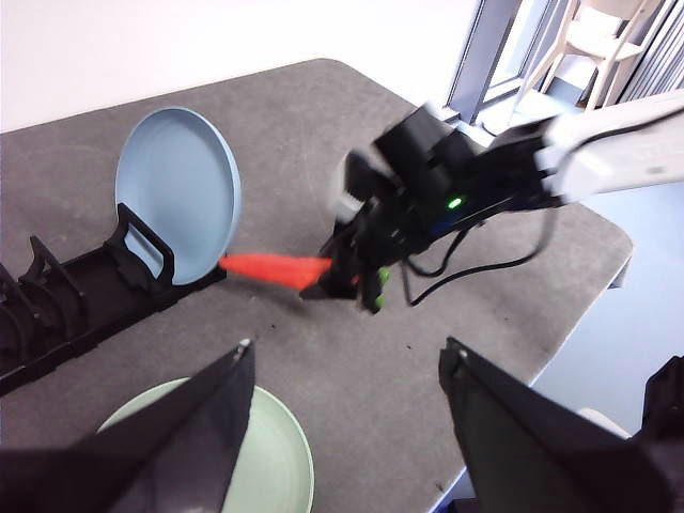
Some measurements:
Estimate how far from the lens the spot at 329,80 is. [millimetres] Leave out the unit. 1063
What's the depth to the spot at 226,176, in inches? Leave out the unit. 21.2
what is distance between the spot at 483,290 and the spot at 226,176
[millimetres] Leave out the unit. 383
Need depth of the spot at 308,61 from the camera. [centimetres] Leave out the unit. 110.7
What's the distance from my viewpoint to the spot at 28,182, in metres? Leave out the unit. 0.666
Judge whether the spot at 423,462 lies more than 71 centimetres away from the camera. No.
